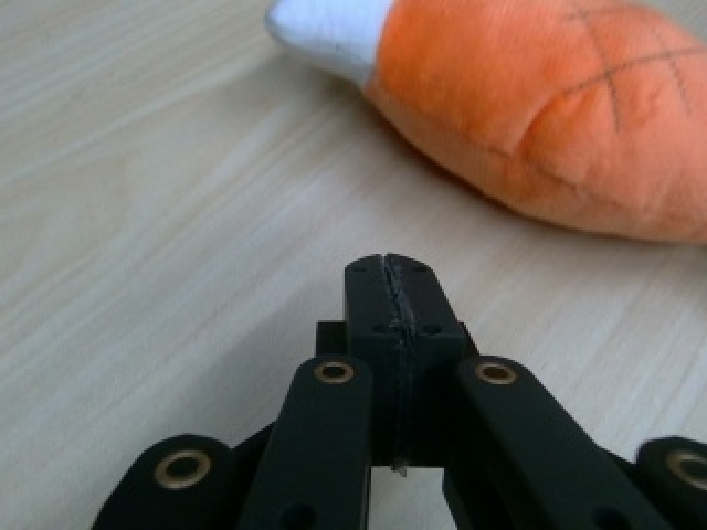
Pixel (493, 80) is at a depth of 12.8 centimeters.
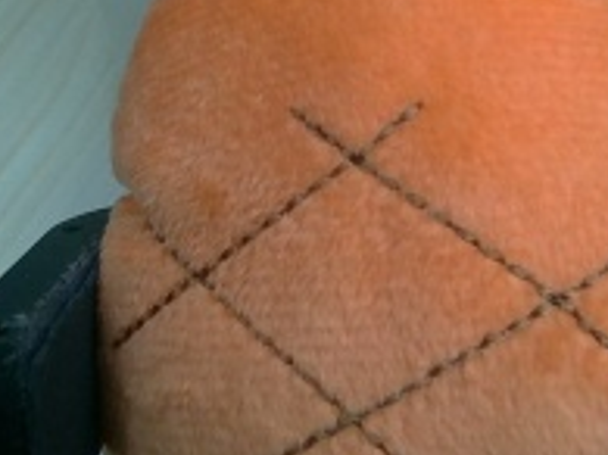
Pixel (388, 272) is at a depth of 6.4 centimeters.
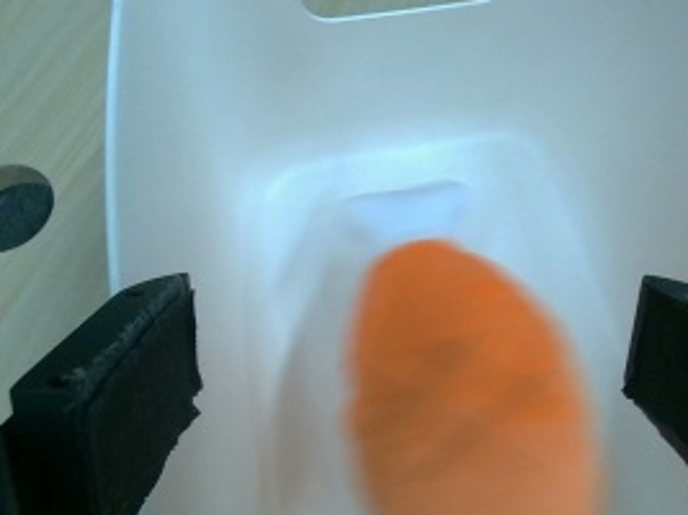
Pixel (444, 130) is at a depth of 28.5 centimeters.
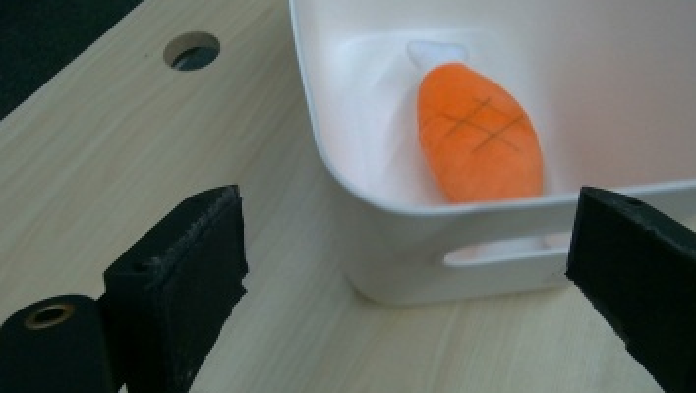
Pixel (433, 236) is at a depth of 15.2 centimeters.
